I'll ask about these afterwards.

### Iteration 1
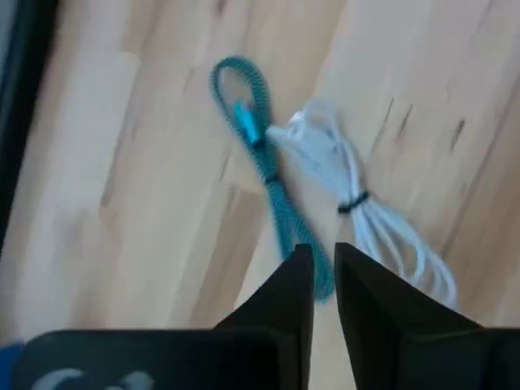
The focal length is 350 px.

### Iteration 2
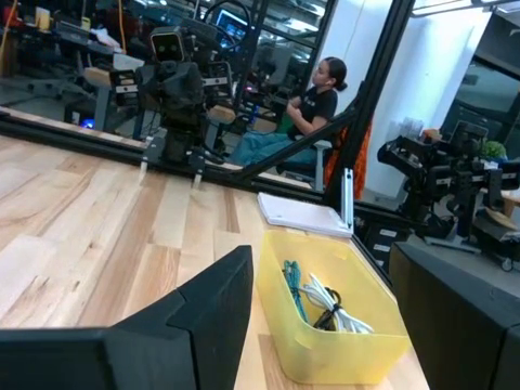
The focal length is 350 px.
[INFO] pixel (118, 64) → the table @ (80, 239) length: 79.0 inches
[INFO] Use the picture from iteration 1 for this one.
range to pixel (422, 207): 6.9 inches
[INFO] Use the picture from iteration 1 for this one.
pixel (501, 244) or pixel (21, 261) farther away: pixel (21, 261)
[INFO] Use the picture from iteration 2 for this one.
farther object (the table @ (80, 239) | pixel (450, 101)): pixel (450, 101)
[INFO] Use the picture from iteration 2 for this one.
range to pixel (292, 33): 153.1 inches
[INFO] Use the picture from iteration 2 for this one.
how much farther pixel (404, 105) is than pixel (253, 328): 144.2 inches
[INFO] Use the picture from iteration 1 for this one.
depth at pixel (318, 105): 7.9 inches
